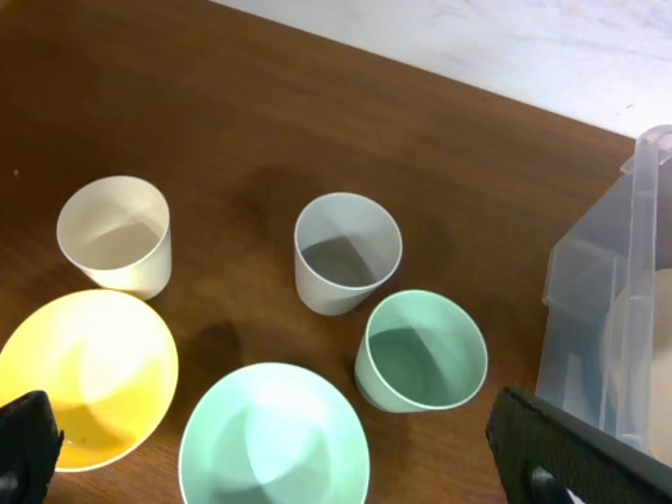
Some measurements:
The fingertips would come level with the container seen at [651, 228] after a forward move of 17.1 cm.
Relative to my fingers, the container seen at [651, 228] is on my right.
The separation between the fingertips and the yellow bowl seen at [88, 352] measures 29.8 cm.
